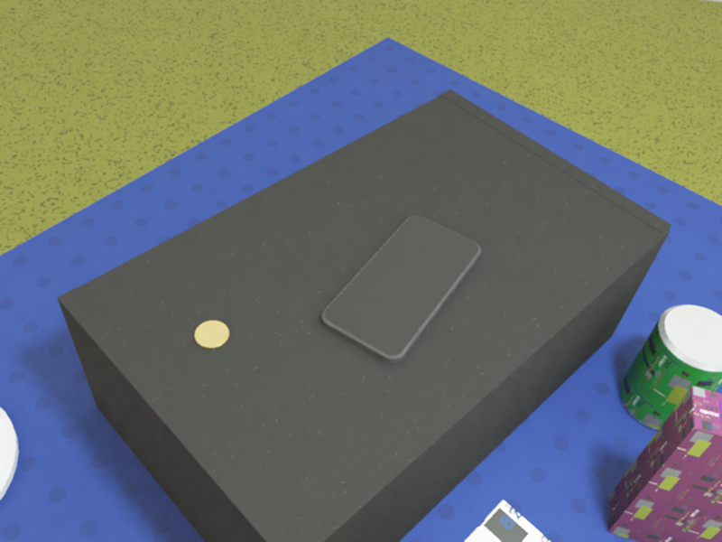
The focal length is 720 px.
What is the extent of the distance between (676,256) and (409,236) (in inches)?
16.59

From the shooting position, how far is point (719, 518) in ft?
1.836

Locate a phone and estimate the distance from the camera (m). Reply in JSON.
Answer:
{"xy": [401, 288], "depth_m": 0.571}

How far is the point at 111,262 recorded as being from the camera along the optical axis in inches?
30.97

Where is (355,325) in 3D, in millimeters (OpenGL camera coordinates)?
(-4, -41, -542)

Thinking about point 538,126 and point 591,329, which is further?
point 538,126

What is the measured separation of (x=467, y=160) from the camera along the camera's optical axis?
2.298 ft

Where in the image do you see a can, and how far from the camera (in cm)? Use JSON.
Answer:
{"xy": [673, 363], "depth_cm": 63.1}

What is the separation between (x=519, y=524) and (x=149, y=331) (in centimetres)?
29.3

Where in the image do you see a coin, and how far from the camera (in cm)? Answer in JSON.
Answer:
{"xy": [211, 334], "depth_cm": 53.4}

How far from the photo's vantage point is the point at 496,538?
409mm

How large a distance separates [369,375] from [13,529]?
32.5cm

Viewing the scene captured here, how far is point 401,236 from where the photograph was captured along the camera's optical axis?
2.004 feet

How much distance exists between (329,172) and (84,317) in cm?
25.7

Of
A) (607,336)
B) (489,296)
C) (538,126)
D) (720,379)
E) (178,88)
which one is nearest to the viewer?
(489,296)

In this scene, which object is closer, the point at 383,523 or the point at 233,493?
the point at 233,493

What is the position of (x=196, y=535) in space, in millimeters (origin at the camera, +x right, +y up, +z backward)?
(-136, -218, -594)

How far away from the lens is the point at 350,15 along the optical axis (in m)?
2.556

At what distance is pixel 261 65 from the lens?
90.50 inches

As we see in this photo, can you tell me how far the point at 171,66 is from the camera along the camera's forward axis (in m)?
2.256
